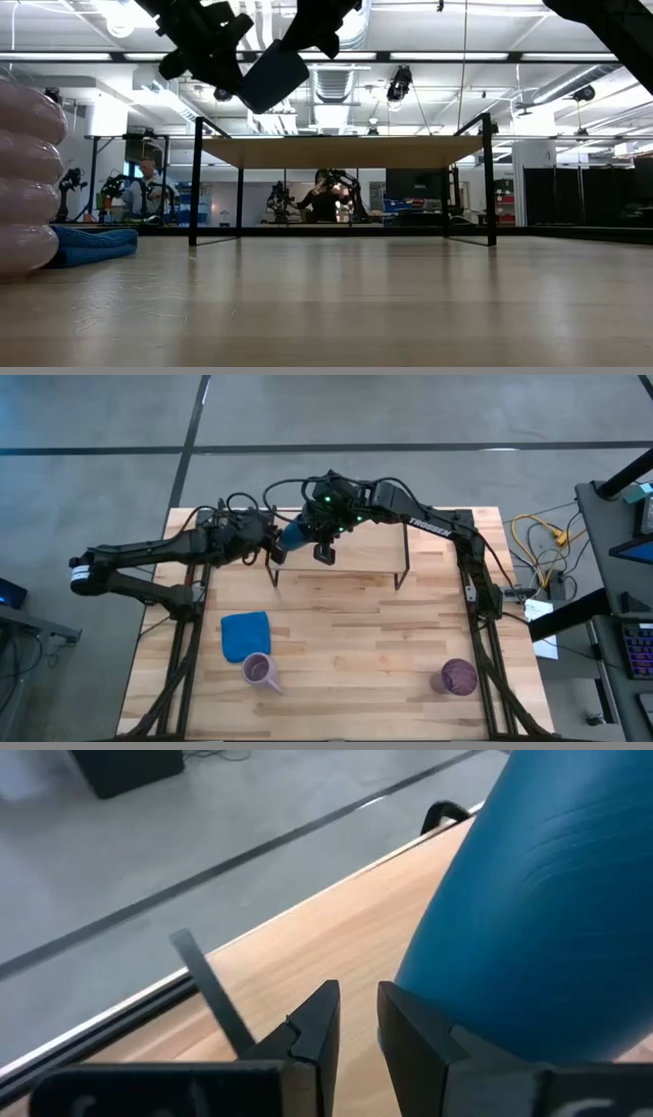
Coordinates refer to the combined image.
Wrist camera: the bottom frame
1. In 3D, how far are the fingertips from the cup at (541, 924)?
56 mm
